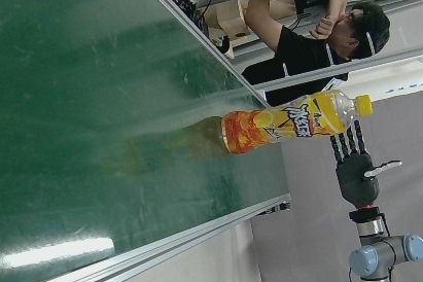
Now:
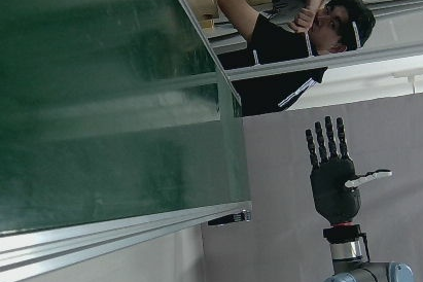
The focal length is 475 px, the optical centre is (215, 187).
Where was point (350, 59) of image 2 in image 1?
[367, 64]
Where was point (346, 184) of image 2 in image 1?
[365, 175]
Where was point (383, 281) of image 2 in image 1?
[399, 250]
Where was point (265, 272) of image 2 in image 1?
[306, 251]
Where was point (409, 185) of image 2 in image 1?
out of view
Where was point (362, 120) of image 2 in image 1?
[381, 117]
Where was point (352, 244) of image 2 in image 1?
[374, 222]
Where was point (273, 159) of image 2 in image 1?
[306, 155]
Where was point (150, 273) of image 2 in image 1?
[216, 255]
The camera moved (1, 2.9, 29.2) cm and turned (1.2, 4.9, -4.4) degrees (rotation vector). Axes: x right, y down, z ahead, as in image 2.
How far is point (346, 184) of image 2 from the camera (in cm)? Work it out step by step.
Same point in image 1: (365, 175)
Lens distortion: small
With the camera's turn undone = (365, 175) rotated by (-1.2, -4.9, 4.4) degrees = (322, 195)
Disparity in x = 322 - 346 = -24 px
Pixels from centre = 322 - 215 = 107 px
Depth = (focal length * move right - pixels from centre * move ahead) / disparity = (475 * 1 - 107 * 29.2) / (-24) = (475 - 3124.4) / (-24) = -2649.4 / (-24) = 110.4 cm
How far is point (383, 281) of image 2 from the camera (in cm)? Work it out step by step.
Same point in image 1: (399, 250)
Lens distortion: small
With the camera's turn undone = (399, 250) rotated by (-1.2, -4.9, 4.4) degrees = (349, 270)
Disparity in x = 349 - 383 = -34 px
Pixels from centre = 349 - 215 = 134 px
Depth = (focal length * move right - pixels from centre * move ahead) / disparity = (475 * 1 - 134 * 29.2) / (-34) = (475 - 3912.8) / (-34) = -3437.8 / (-34) = 101.1 cm
